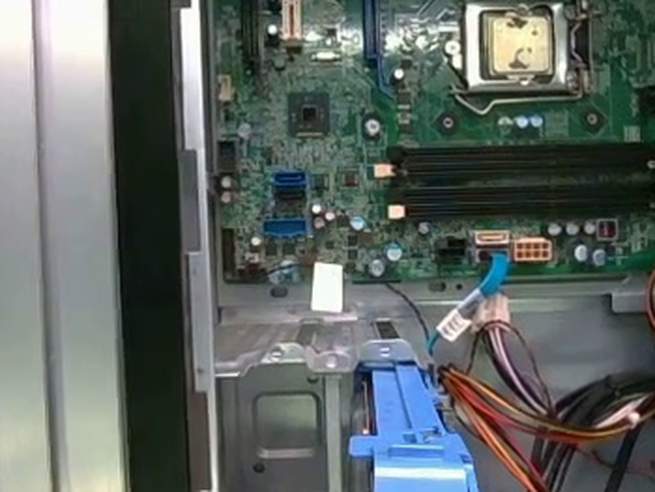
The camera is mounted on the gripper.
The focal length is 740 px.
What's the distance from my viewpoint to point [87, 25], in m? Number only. 0.407
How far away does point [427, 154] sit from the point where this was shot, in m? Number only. 0.383
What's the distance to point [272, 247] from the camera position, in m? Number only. 0.388
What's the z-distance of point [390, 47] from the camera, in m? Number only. 0.388
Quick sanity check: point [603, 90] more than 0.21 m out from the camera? yes
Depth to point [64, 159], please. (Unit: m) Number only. 0.410
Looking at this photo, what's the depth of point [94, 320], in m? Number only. 0.410
